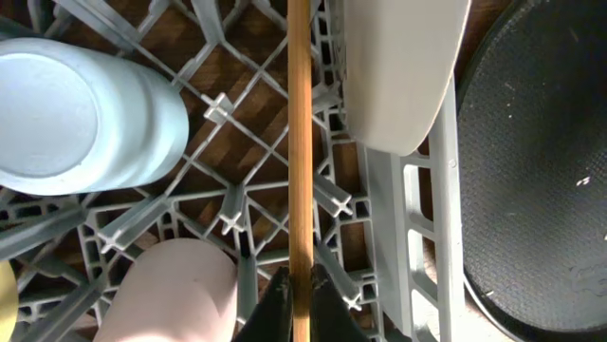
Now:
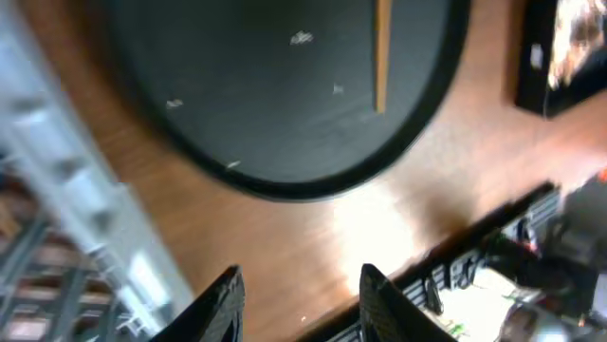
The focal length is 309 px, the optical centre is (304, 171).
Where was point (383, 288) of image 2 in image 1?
on the gripper
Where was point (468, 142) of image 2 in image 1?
out of view
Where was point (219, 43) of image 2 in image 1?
[511, 173]
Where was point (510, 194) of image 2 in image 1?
out of view
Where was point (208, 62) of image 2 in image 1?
[497, 189]
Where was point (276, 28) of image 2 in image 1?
[561, 167]
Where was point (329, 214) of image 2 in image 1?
out of view
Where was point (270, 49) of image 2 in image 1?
[551, 185]
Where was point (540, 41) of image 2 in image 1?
out of view
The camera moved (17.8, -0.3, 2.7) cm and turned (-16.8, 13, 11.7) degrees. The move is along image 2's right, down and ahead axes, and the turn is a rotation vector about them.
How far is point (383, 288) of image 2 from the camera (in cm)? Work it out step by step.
Same point in image 1: it moves with the camera, so can't triangulate
Depth by eye ≈ 7.5 cm
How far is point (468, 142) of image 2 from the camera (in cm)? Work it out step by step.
Same point in image 1: out of view, so can't triangulate
Depth by eye ≈ 44.3 cm
